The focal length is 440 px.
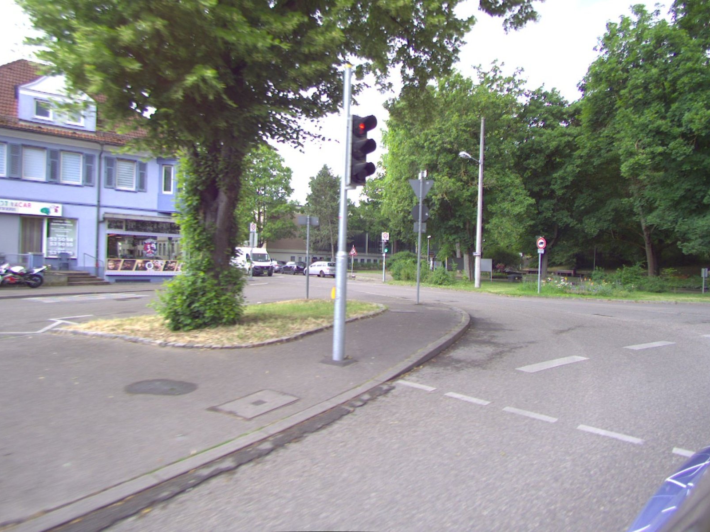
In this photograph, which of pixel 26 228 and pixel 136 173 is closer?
pixel 26 228

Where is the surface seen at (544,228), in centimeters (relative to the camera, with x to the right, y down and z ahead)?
(1464, -284, 3515)

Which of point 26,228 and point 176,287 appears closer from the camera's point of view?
point 176,287

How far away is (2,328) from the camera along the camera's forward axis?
9.11 m

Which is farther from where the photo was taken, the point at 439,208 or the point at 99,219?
the point at 439,208

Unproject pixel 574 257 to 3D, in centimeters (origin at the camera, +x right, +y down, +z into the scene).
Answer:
(2900, -112, 6029)

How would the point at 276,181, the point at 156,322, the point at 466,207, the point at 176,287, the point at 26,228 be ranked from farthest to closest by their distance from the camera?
the point at 276,181 → the point at 466,207 → the point at 26,228 → the point at 156,322 → the point at 176,287

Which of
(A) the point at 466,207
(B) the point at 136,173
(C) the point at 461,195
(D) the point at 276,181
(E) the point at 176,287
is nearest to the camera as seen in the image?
(E) the point at 176,287

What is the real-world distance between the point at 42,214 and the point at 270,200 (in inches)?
1580

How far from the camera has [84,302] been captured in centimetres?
1447

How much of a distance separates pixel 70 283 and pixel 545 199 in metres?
31.6

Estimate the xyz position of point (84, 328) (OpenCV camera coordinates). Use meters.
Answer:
(-5.38, 1.21, 8.48)

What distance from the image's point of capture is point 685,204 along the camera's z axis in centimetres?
2436

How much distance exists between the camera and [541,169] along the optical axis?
3854cm

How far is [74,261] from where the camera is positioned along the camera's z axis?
2206cm

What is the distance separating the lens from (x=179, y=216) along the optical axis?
8.21 meters

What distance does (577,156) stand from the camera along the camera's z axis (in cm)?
3068

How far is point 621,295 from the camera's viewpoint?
2272 centimetres

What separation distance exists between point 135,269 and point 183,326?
1817cm

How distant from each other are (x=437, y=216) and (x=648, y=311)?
61.0 ft

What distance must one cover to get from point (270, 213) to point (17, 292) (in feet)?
152

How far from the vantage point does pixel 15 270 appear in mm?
17053

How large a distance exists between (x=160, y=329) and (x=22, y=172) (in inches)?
743
